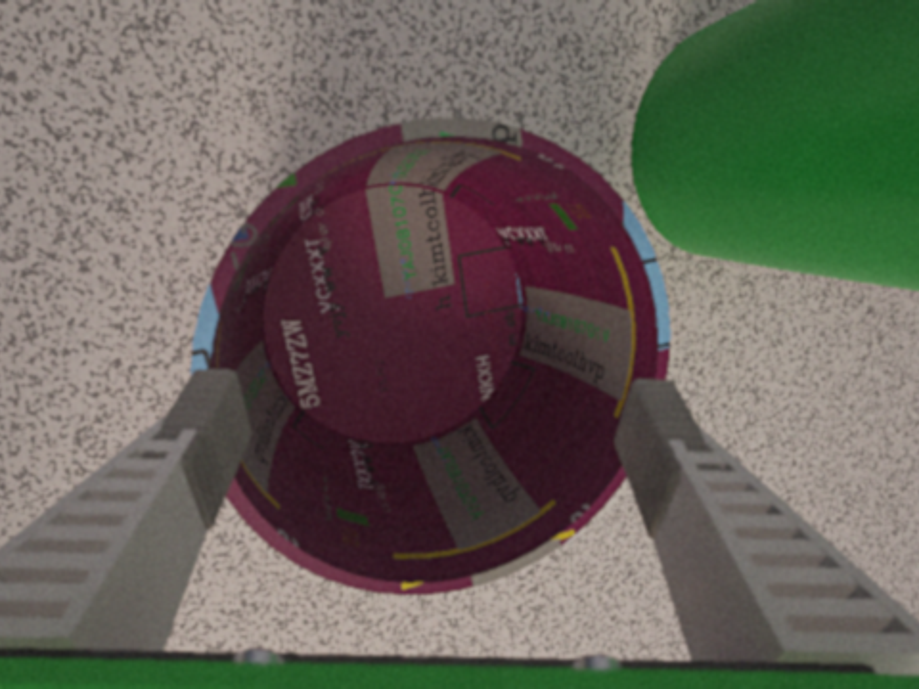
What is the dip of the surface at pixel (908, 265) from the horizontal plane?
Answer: roughly 89°
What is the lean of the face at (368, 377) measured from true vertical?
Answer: roughly 90°
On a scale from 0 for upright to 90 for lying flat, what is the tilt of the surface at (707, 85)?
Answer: roughly 2°
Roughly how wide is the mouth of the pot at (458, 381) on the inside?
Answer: roughly 0.130 meters
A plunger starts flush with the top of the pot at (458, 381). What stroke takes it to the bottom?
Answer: roughly 0.085 meters
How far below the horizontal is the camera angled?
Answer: roughly 68°
